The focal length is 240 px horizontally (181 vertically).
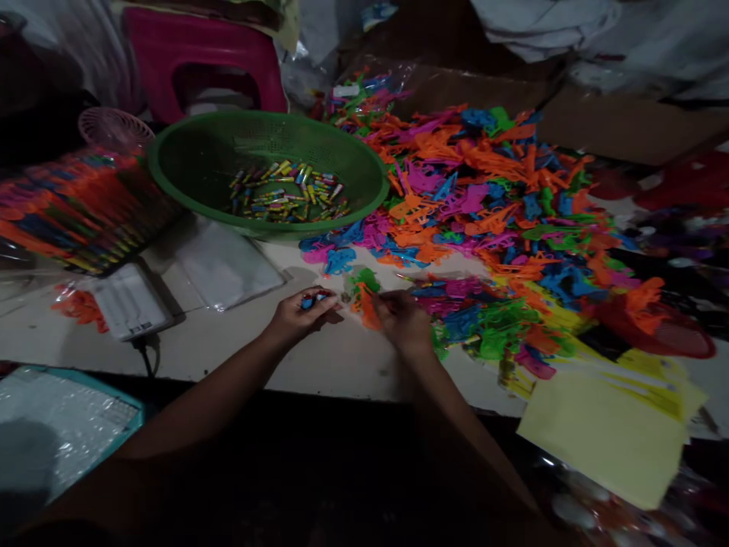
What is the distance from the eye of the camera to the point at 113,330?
0.26 meters

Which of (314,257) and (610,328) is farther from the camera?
(610,328)

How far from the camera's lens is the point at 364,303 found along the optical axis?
0.37 meters

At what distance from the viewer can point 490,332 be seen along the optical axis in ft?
1.37

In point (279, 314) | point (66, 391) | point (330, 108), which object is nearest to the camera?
point (279, 314)

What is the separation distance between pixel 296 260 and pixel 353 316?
166 millimetres

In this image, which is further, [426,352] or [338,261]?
[338,261]

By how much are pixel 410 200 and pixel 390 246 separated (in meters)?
0.11

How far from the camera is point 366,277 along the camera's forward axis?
0.44 m

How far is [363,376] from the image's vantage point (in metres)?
0.35

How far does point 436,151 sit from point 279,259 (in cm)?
37.1

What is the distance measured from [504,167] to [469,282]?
0.25 metres

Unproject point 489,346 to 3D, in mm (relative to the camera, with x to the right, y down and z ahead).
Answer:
(188, 150, 412)

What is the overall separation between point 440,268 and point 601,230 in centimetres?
25.9

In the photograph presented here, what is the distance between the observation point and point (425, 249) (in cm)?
50.8

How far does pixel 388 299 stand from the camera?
356 mm

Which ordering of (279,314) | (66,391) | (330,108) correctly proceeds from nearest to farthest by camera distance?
(279,314) → (66,391) → (330,108)

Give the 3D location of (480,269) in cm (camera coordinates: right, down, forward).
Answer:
(22.6, -1.1, 53.6)

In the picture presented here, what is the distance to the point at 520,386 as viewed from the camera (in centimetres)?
41.1

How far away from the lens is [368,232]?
0.47m

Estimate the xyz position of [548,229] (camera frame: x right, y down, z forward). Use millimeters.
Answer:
(309, -101, 479)

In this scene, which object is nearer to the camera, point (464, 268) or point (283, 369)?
point (283, 369)

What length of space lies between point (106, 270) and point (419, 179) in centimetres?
54.2
